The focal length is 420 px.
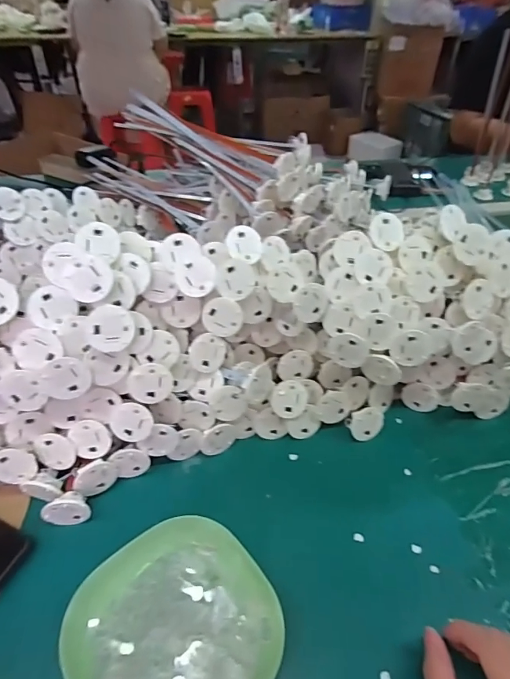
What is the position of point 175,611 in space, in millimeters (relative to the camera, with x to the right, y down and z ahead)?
(-62, 213, 338)

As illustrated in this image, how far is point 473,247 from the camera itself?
40.9 centimetres

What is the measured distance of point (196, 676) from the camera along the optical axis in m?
0.307

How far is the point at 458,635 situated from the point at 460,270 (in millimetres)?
313

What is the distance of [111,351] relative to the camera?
359mm

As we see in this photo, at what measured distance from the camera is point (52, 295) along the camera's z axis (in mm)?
372

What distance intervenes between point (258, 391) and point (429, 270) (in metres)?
0.204

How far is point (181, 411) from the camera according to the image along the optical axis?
0.421 meters

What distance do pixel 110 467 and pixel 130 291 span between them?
167mm

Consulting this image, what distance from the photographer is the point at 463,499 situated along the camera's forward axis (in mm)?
412

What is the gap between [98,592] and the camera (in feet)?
1.109

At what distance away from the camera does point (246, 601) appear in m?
0.339

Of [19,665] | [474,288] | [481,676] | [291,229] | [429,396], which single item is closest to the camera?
[481,676]

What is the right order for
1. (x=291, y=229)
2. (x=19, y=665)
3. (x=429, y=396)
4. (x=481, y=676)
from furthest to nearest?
(x=291, y=229), (x=429, y=396), (x=19, y=665), (x=481, y=676)

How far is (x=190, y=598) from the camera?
34.3cm

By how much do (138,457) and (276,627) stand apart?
0.187 m

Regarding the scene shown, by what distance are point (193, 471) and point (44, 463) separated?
14.0 cm

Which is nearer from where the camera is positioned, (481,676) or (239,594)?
(481,676)

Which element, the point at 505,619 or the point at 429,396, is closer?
the point at 505,619

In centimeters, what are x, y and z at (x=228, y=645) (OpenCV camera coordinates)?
(-1.9, 22.7, 32.0)

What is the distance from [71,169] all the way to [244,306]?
81.2 centimetres

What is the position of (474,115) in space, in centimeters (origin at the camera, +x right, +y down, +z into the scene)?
(66.2, -67.7, 125.5)

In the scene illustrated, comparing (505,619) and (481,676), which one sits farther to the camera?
(505,619)
